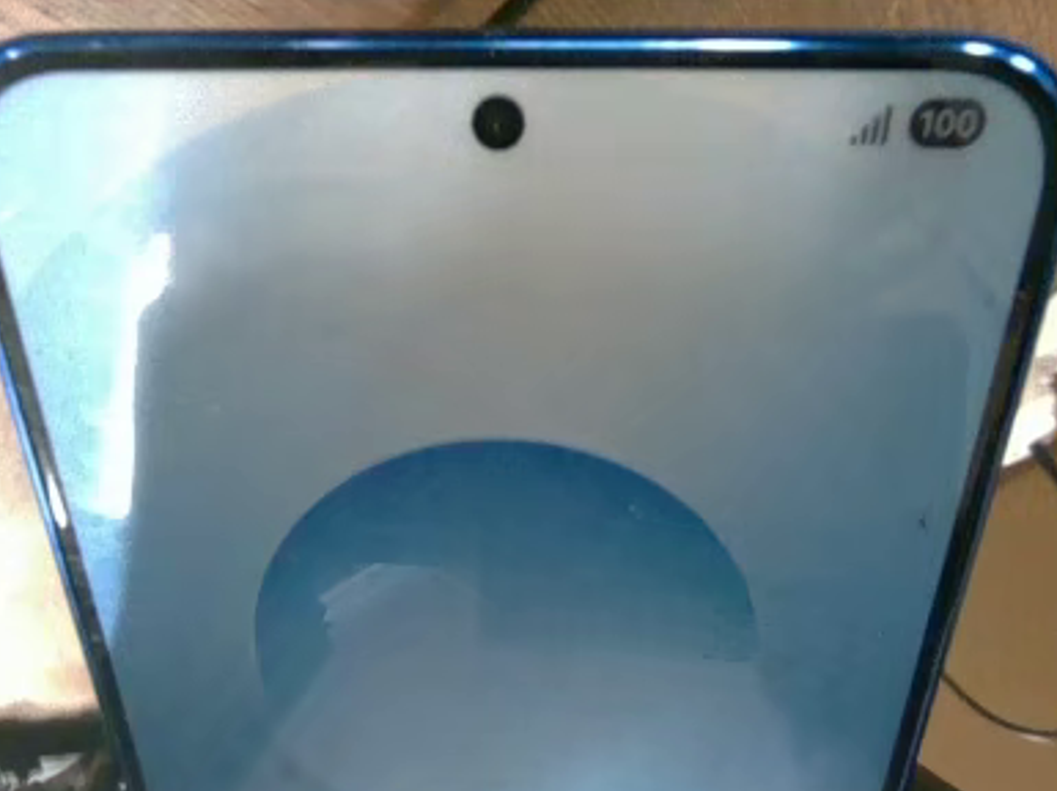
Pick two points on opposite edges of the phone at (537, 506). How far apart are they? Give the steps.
True span ≈ 7.5 cm
Edge pixels: (43, 504), (985, 509)
Span in the image = √((985 - 43)² + (509 - 504)²) = 942 px
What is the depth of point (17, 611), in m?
0.35
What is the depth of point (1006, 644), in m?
0.81
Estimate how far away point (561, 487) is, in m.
0.07
